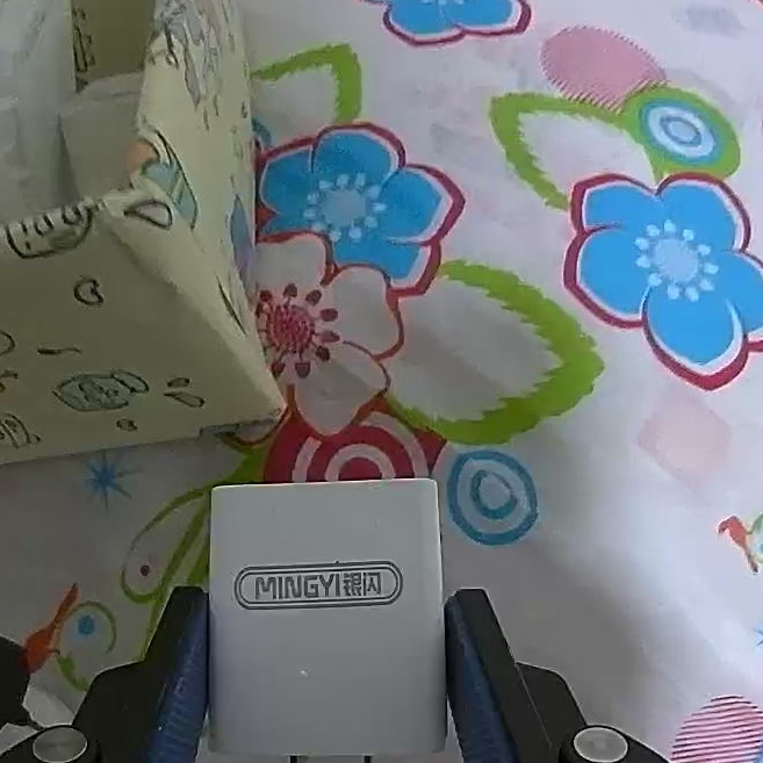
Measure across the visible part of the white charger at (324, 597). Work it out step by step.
True size ≈ 4.6 cm
Endpoints: (321, 483), (330, 758)
Size in pixels = sqrt((330 - 321)^2 + (758 - 483)^2) = 275 px
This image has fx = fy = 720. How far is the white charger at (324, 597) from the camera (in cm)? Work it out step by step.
Depth = focal length * true size / size in pixels = 720 * 4.6 / 275 = 12.0 cm
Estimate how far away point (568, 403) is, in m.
0.198
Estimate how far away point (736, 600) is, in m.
0.170
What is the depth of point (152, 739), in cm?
7.9
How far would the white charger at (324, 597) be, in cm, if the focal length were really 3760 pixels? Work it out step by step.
Depth = focal length * true size / size in pixels = 3760 * 4.6 / 275 = 62.9 cm
